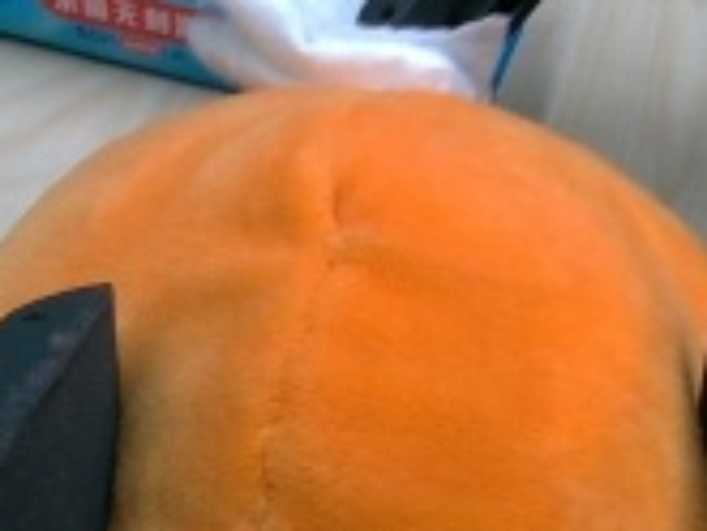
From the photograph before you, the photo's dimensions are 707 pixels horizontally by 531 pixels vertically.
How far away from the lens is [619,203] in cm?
10.7

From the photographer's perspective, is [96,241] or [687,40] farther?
[687,40]

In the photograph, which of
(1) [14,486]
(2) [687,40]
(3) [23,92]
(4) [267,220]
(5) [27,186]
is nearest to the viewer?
(1) [14,486]

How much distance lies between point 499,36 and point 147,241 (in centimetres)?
7.4

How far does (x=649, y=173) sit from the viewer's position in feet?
0.95

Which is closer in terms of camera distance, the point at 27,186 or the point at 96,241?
the point at 96,241

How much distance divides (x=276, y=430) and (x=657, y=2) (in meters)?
0.35

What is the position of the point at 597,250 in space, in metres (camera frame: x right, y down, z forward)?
(0.025, -0.001, 0.095)

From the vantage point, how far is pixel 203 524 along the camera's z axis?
0.251ft

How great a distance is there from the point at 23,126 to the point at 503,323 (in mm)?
221

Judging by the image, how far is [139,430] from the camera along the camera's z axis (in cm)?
8.4

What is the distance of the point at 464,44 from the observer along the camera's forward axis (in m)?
0.14

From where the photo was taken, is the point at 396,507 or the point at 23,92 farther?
the point at 23,92

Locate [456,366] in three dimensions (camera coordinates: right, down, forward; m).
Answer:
(0.009, 0.009, 0.082)

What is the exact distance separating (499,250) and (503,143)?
0.66 inches

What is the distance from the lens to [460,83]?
0.14 meters

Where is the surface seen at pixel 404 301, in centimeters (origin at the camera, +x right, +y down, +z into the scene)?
(0.5, 0.3, 8.5)

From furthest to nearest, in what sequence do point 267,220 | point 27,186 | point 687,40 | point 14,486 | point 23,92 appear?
1. point 687,40
2. point 23,92
3. point 27,186
4. point 267,220
5. point 14,486

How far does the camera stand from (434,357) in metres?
0.08

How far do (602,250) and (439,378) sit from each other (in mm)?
26

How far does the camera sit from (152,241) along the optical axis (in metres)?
0.10

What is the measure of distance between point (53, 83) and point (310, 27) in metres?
0.17

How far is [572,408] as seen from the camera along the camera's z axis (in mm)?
81
